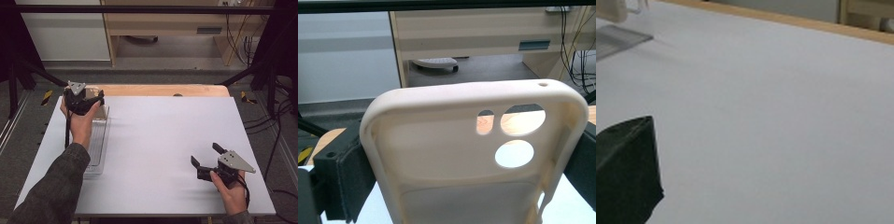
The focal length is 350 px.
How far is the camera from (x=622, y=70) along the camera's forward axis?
384mm

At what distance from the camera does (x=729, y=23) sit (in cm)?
49.6

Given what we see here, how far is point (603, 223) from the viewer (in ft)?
0.236

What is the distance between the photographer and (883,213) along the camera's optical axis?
19.6cm

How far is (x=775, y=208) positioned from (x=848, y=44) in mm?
268

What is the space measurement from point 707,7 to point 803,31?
0.243 meters

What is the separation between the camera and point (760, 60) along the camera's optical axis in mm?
386

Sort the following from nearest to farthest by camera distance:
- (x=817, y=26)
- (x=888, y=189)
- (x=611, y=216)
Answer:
(x=611, y=216), (x=888, y=189), (x=817, y=26)

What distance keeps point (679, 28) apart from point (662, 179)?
0.302 meters

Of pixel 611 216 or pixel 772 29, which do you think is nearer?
pixel 611 216

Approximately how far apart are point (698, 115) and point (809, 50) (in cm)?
17.0

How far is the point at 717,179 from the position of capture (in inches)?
9.16

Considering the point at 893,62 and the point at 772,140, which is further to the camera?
the point at 893,62

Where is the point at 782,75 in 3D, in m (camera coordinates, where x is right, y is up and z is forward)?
(0.038, 0.038, 0.353)

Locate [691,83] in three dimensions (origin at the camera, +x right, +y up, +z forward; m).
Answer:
(-0.051, 0.028, 0.350)

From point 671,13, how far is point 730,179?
1.264 feet

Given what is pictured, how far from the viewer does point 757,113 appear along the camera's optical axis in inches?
11.65

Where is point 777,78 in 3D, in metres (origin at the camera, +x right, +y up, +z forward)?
(0.033, 0.034, 0.349)

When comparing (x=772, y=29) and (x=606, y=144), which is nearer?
(x=606, y=144)

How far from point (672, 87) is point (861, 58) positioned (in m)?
0.201

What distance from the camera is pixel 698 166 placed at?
24.4 cm

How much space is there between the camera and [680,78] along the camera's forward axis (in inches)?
14.20

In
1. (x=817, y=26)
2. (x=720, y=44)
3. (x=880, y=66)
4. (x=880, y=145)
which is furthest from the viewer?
(x=817, y=26)
